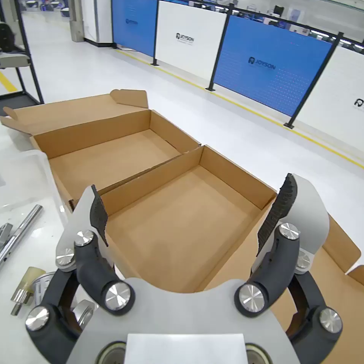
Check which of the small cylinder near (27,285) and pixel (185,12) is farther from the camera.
pixel (185,12)

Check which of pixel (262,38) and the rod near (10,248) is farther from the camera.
pixel (262,38)

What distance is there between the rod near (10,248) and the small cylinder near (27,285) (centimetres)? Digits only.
7.3

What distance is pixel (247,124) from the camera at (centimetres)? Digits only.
226.1

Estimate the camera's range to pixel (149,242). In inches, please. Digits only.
13.2

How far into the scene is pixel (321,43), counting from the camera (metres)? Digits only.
1.826

